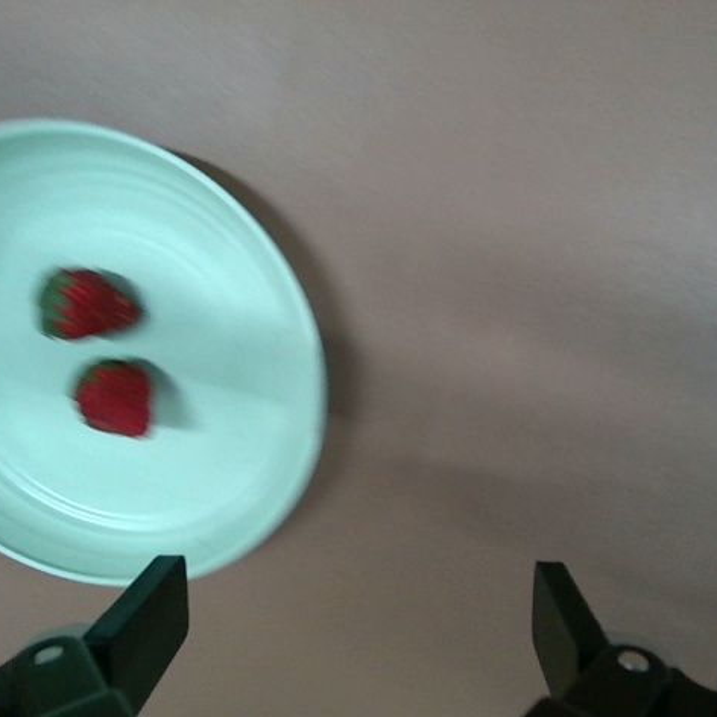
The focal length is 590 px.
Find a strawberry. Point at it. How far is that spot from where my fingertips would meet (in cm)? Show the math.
Where the fingertips would meet: pixel (361, 593), depth ≈ 16.4 cm
Strawberry: pixel (111, 394), depth ≈ 23.9 cm
Forward = object depth - fingertip depth = 23.9 - 16.4 = 7.5 cm
Right of the fingertips ≈ -10.7 cm
Down from the fingertips ≈ -5.3 cm
Distance = sqrt(forward^2 + right^2 + down^2) = sqrt(7.5^2 + (-10.7)^2 + (-5.3)^2) = 14.1 cm
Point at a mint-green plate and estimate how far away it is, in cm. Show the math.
Position in the image: (14, 201)
Opposite edges: (116, 132), (116, 584)
Apparent size = 584 - 132 = 452 px
Physical size ≈ 19.6 cm
Distance from the camera = focal length * physical size / apparent size = 590 * 19.6 / 452 = 25.6 cm
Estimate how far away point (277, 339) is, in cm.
25.0
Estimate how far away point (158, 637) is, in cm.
13.3
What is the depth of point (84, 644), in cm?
10.9
